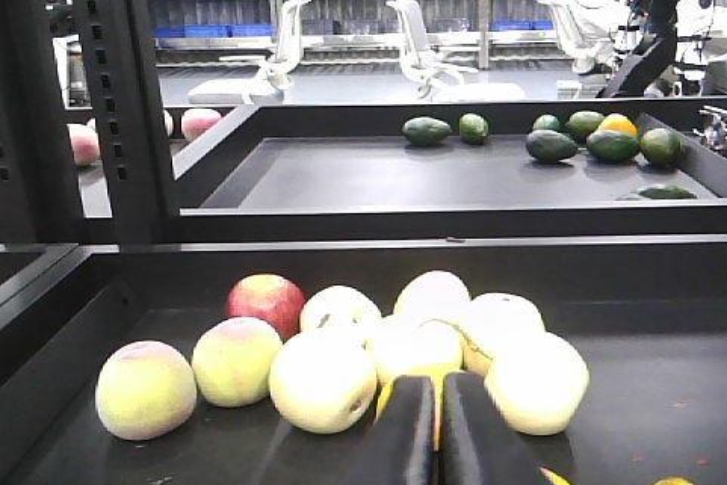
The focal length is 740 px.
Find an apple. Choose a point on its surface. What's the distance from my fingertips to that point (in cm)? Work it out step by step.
Where the fingertips would meet: at (433, 430), depth ≈ 12.0 cm
Apple: at (144, 386), depth ≈ 58.8 cm
Forward = object depth - fingertip depth = 58.8 - 12.0 = 46.8 cm
Right of the fingertips ≈ -22.5 cm
Down from the fingertips ≈ 8.1 cm
Total distance = √(forward² + right² + down²) = √(46.8² + (-22.5)² + 8.1²) = 52.6 cm
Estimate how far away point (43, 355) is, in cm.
66.8
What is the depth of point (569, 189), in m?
1.213
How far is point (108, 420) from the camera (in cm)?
58.5
